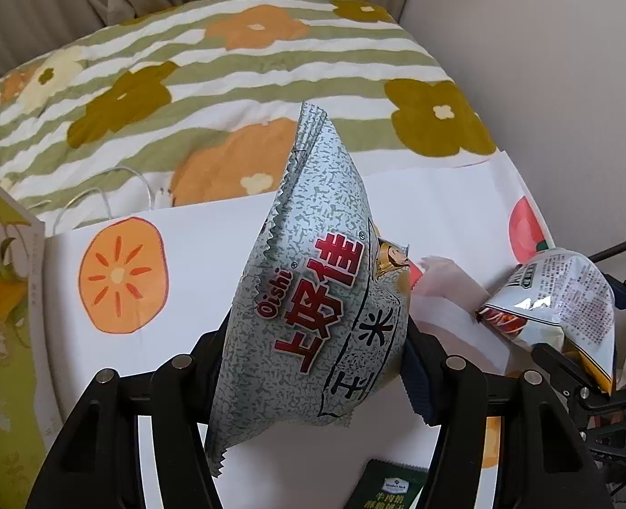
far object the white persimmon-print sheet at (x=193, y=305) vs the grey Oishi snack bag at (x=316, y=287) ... The white persimmon-print sheet
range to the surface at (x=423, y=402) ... 7.2 centimeters
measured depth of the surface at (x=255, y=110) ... 43.4 centimeters
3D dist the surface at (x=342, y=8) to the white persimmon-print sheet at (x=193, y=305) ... 97.7 centimeters
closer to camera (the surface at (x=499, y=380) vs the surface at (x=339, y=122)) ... The surface at (x=499, y=380)
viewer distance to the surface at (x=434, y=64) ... 56.2 centimeters
